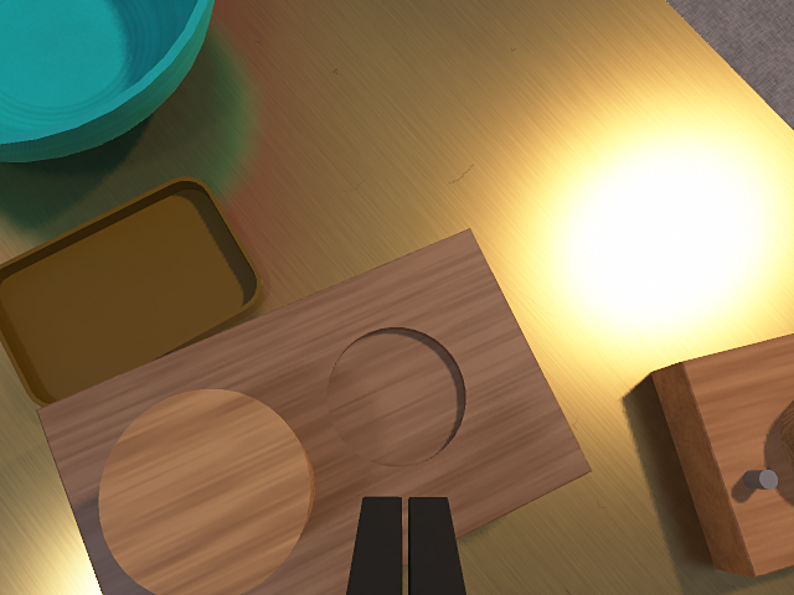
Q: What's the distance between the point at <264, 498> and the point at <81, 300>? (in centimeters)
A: 14.2 cm
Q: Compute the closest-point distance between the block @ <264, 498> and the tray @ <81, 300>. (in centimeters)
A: 0.5 cm
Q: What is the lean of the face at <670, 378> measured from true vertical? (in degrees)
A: 0°
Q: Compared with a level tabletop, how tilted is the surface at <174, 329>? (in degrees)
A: 0°
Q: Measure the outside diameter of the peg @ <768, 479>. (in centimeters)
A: 0.6 cm
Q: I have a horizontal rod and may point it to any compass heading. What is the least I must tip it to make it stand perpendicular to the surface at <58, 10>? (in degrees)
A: 90°
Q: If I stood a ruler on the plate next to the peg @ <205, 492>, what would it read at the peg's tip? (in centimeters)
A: 6.2 cm
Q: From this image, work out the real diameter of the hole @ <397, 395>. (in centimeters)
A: 4.1 cm
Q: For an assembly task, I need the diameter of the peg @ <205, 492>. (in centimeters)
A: 4.1 cm
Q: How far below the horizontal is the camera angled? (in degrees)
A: 75°
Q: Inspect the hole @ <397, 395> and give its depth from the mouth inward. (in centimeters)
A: 0.3 cm
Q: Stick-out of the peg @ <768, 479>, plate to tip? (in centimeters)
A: 0.9 cm
